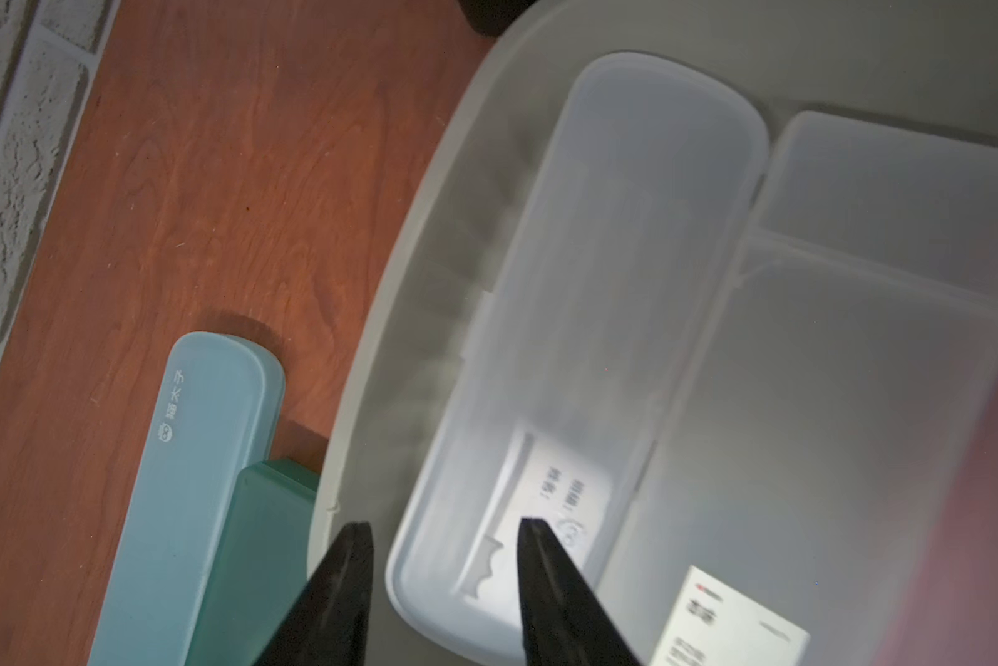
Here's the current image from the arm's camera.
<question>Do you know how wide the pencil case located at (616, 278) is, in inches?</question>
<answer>From the image, the width of the pencil case located at (616, 278) is estimated at 2.9 in.</answer>
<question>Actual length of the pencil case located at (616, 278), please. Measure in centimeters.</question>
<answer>From one end to the other, the pencil case located at (616, 278) is roughly 21.8 cm.</answer>
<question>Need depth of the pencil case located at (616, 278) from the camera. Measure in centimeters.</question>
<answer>The pencil case located at (616, 278) has a depth from the camera of 15.6 cm.</answer>
